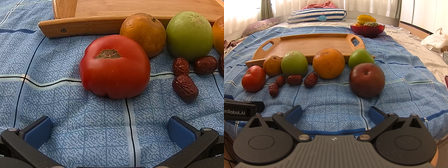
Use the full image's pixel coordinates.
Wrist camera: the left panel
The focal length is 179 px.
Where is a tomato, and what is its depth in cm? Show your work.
Pixel: (115, 66)
Endpoints: (82, 58), (150, 76)
Size in the image = √((150 − 82)² + (76 − 58)²) = 70 px
Physical size ≈ 6.3 cm
Distance = focal length × physical size / size in the image = 179 × 6.3 / 70 = 16.1 cm
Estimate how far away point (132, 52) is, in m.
0.156
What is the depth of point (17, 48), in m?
0.208
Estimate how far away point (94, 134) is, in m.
0.135
